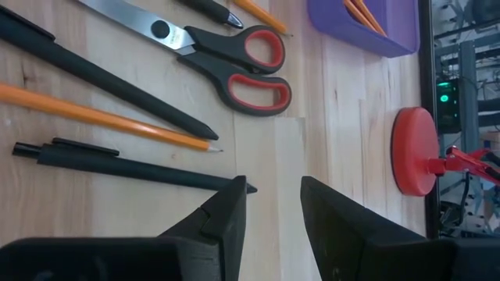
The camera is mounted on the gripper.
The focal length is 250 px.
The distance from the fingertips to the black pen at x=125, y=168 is three inches.
